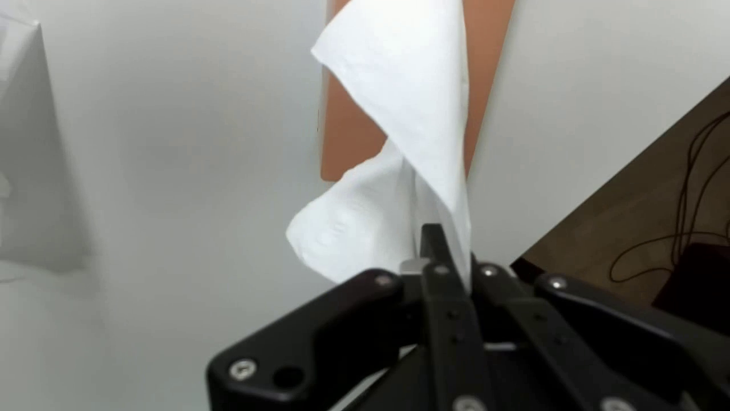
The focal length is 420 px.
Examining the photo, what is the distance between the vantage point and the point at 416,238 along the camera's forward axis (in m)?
0.176

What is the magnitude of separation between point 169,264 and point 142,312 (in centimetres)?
8.2

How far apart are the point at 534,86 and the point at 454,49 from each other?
1.061 feet

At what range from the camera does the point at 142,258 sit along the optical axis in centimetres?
47.4

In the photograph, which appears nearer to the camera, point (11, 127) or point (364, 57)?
point (364, 57)

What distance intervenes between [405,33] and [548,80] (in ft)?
1.122

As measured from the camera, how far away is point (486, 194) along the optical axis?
1.646 ft

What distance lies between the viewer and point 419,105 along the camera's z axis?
15.5 centimetres

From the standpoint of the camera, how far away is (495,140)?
0.468 meters

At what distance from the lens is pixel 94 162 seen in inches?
16.33

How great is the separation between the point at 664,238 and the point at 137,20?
81.22 inches

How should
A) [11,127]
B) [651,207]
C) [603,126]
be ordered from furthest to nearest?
[651,207] → [603,126] → [11,127]

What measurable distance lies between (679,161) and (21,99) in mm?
1958

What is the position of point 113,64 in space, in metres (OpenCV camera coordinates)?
(-0.226, -0.128, 0.374)

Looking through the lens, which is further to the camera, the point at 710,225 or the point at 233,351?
the point at 710,225

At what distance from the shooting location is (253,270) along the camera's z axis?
503mm

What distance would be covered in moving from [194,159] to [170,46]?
4.28 inches

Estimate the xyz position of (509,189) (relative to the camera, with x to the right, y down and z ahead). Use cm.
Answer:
(17.1, -2.1, 50.3)

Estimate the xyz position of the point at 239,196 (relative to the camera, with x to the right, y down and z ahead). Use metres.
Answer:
(-0.138, -0.012, 0.453)

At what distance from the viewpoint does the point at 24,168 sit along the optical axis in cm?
40.7

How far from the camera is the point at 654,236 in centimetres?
176.7

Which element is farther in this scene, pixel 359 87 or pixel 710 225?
pixel 710 225

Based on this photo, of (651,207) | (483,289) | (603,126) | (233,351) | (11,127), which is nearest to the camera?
(233,351)
